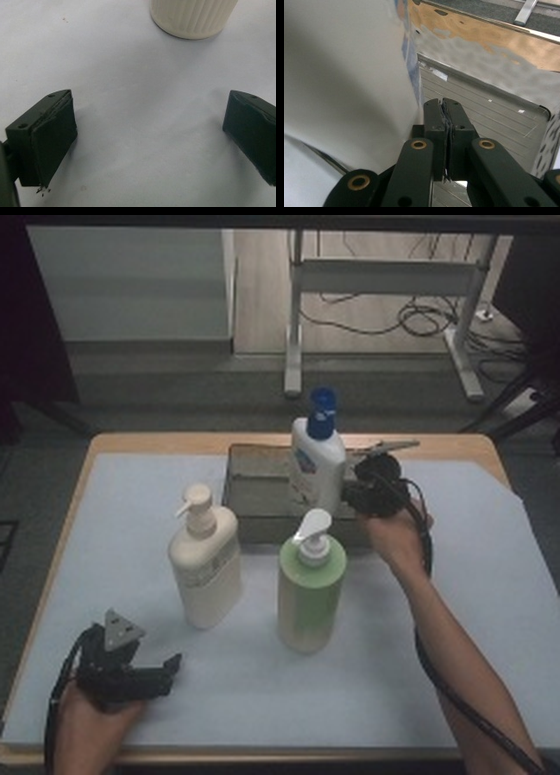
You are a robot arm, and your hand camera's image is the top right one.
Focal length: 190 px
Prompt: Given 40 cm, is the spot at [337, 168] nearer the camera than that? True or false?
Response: true

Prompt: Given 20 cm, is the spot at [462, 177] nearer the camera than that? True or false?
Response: true

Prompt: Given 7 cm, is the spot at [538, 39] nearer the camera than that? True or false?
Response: false

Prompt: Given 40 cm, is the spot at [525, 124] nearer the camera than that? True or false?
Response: true

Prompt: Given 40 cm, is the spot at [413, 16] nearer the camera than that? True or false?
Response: true

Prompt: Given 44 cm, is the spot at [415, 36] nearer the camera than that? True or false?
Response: true

